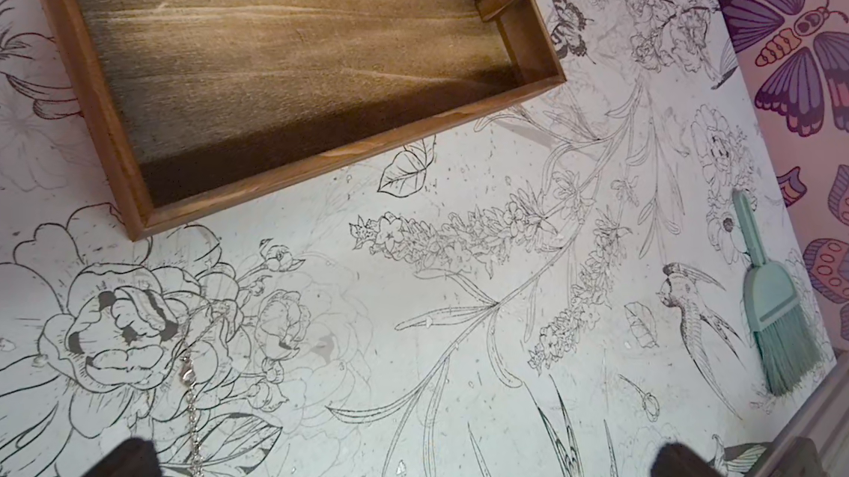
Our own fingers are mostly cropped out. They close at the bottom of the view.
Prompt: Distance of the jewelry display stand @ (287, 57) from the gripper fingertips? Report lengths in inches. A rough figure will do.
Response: Roughly 9 inches.

